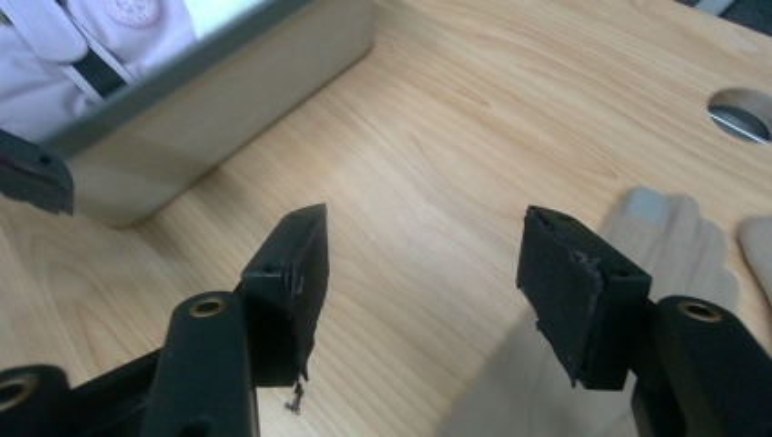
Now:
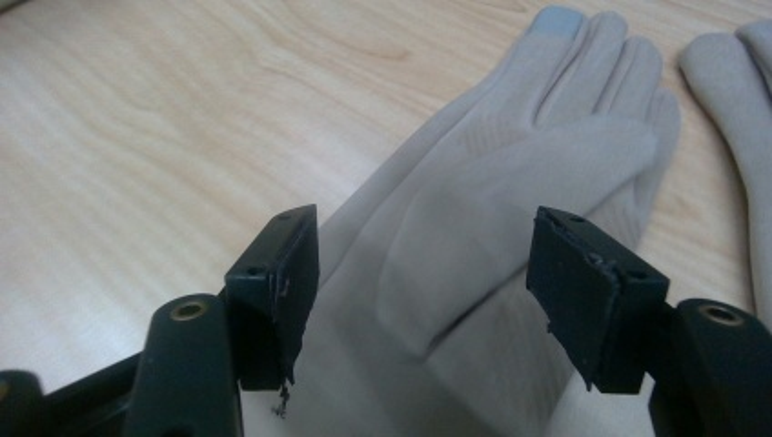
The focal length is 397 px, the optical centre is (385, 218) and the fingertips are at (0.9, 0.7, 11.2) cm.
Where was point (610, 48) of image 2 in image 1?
[688, 236]
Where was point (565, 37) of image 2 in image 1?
[652, 224]
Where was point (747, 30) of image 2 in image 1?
out of view
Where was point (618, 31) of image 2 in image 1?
[692, 218]
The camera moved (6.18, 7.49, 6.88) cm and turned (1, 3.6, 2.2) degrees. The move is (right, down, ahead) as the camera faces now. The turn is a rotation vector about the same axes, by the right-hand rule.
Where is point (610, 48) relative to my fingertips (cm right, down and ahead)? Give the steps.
In image 1: (688, 236)
Lens distortion: small
Corrected for the turn = (688, 236) rotated by (-1, -3.6, -2.2) degrees = (651, 231)
Shift in y = 231 - 48 = 183 px
Pixels from centre = 231 - 218 = 13 px
Depth = (focal length * move down - pixels from centre * move ahead) / shift = (397 * 7.49 - 13 * 6.88) / 183 = (2973.53 - 89.44) / 183 = 2884.09 / 183 = 15.8 cm
Right of the camera = (x - centre x) * depth / focal length = (610 - 385) * 15.8 / 397 = 9.0 cm
Down from the camera = (y - centre y) * depth / focal length = (48 - 218) * 15.8 / 397 = -6.8 cm
From the fingertips = (right, down, depth) - fingertips = (9.0, -6.8, 15.8) - (0.9, 0.7, 11.2) = (8.1, -7.5, 4.6) cm
Is that point where the fingertips would close? no
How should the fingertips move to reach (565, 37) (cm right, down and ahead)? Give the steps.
In image 1: (652, 224)
Lens distortion: small
Corrected for the turn = (652, 224) rotated by (-1, -3.6, -2.2) degrees = (617, 221)
Shift in y = 221 - 37 = 184 px
Pixels from centre = 221 - 218 = 3 px
Depth = (focal length * move down - pixels from centre * move ahead) / shift = (397 * 7.49 - 3 * 6.88) / 184 = (2973.53 - 20.64) / 184 = 2952.89 / 184 = 16.0 cm
Right of the camera = (x - centre x) * depth / focal length = (565 - 385) * 16.0 / 397 = 7.3 cm
Down from the camera = (y - centre y) * depth / focal length = (37 - 218) * 16.0 / 397 = -7.3 cm
From the fingertips = (right, down, depth) - fingertips = (7.3, -7.3, 16.0) - (0.9, 0.7, 11.2) = (6.4, -8.0, 4.8) cm
Is that point where the fingertips would close? no
